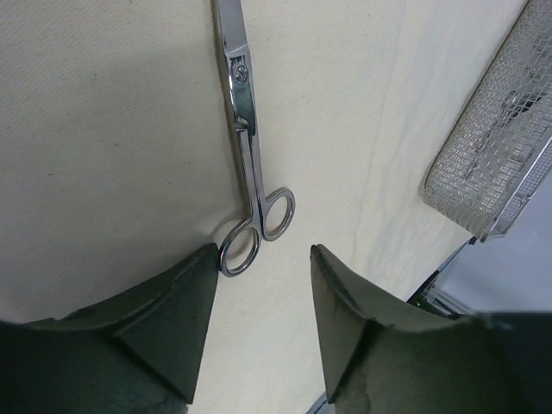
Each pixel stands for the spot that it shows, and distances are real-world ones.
The vector from the spot at (173, 295) to the spot at (20, 59) has a length of 0.064 meters.
In terms of distance to the camera, between the spot at (353, 194) and the spot at (173, 295) the larger belongs to the spot at (353, 194).
Relative to the camera, the spot at (478, 54) is deeper than the spot at (45, 113) by 0.173 meters.
The depth of the spot at (20, 59) is 0.071 meters.
The spot at (392, 238) has a depth from the camera of 0.334 meters.
The scene depth at the spot at (95, 310) is 0.077 meters.
